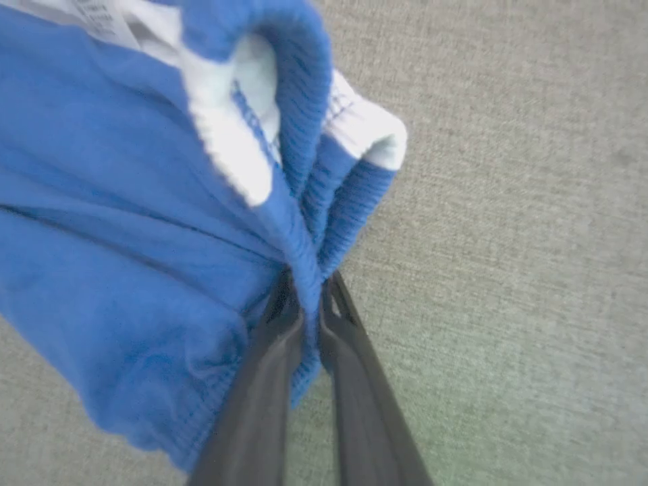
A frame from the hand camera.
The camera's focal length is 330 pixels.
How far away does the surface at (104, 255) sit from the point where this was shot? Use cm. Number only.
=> 9.9
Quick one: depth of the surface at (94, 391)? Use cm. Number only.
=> 9.5
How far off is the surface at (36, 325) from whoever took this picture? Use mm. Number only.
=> 97
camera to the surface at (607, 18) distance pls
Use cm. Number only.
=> 11.5
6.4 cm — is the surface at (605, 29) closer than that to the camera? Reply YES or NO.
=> NO.
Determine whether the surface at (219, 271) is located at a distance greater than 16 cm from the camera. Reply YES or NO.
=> NO.
